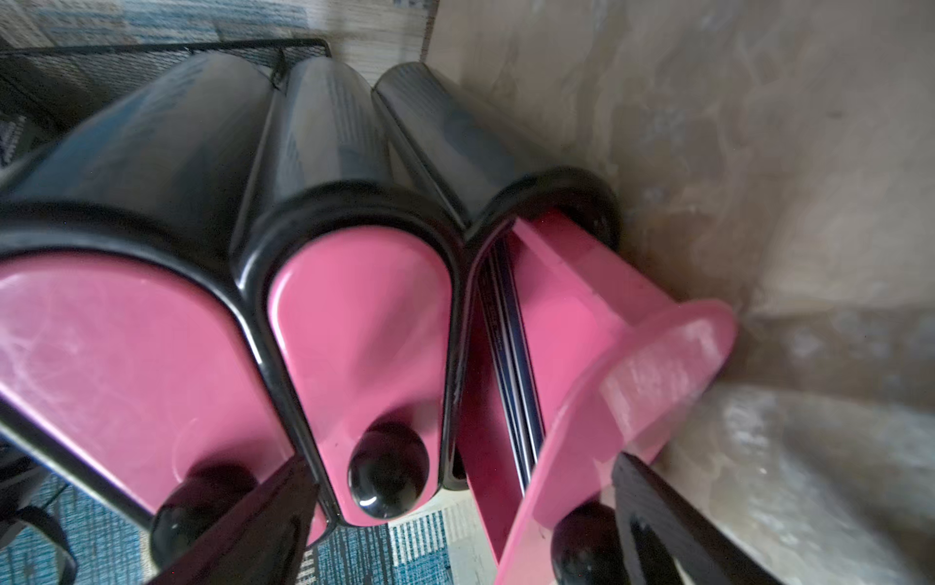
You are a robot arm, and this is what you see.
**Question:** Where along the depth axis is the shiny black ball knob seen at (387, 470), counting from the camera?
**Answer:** Around 10.9 centimeters.

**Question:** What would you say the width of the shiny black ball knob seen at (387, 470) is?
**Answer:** Around 2.7 centimeters.

